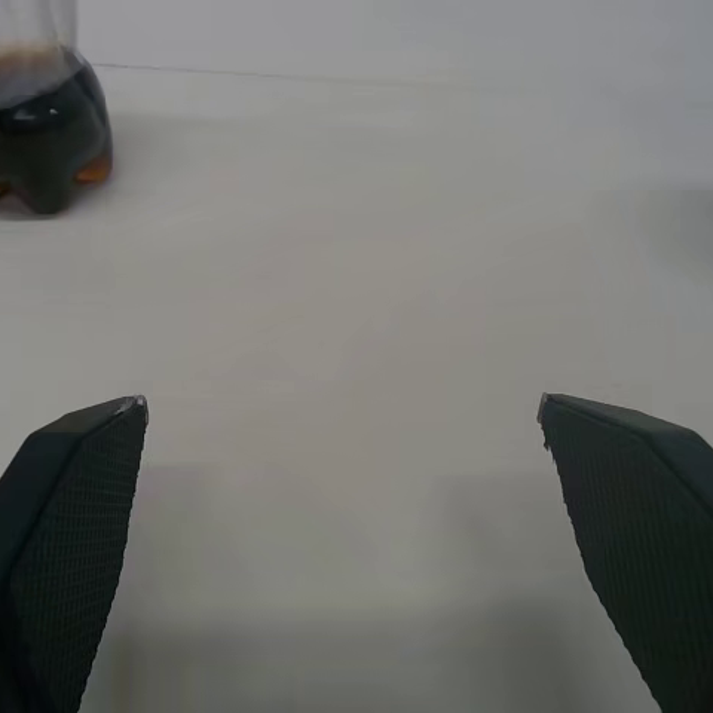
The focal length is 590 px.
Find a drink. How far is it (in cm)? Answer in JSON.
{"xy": [39, 144], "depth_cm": 18.5}
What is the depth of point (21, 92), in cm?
17.8
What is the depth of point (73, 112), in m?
0.187
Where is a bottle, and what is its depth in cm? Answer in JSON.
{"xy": [9, 107], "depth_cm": 17.7}
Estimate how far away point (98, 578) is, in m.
0.077
